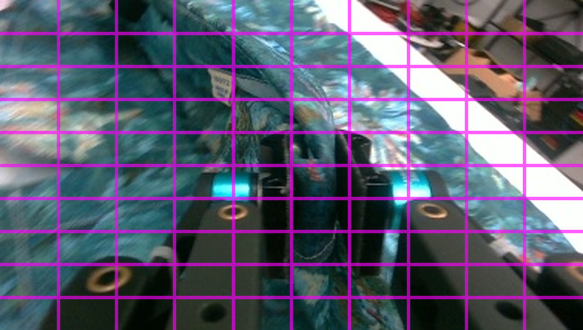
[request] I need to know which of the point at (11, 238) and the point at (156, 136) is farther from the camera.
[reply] point at (156, 136)
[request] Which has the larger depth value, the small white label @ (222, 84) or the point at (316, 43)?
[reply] point at (316, 43)
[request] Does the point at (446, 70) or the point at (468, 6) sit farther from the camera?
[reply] point at (468, 6)
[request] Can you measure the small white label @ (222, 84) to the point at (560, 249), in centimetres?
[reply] 23
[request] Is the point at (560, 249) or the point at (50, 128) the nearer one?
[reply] point at (50, 128)
